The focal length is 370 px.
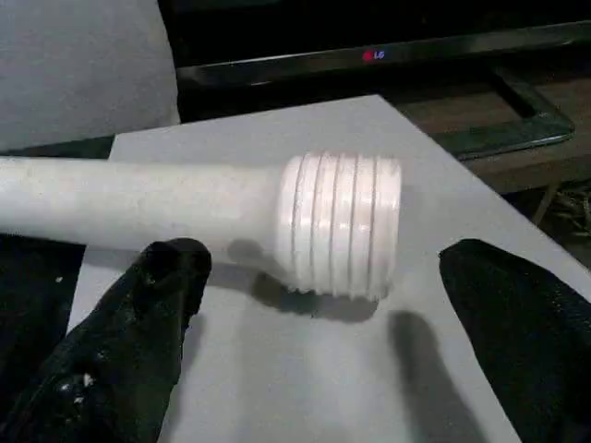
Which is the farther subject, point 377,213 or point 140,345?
point 377,213

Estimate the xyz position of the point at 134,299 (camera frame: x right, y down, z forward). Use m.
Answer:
(-0.030, 0.014, 0.069)

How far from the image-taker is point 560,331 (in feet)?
0.208

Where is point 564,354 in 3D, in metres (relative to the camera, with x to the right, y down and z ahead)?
(0.046, 0.022, 0.062)

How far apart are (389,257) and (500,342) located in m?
0.051

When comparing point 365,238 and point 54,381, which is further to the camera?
point 365,238

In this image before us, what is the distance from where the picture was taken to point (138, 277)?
73 mm

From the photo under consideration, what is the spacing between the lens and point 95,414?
0.056 m

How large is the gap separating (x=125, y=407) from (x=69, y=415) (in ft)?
0.035

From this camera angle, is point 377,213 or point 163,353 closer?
point 163,353

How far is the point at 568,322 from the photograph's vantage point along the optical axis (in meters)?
0.063

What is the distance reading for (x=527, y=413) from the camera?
7.0 centimetres

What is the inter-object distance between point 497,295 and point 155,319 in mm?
71

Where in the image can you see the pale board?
(277, 368)

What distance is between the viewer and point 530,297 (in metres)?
0.070

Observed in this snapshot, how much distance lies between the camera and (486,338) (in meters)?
0.081

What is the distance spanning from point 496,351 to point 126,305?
0.249ft

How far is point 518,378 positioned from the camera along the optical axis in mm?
72

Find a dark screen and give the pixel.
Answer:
(369, 56)

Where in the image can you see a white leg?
[138,204]
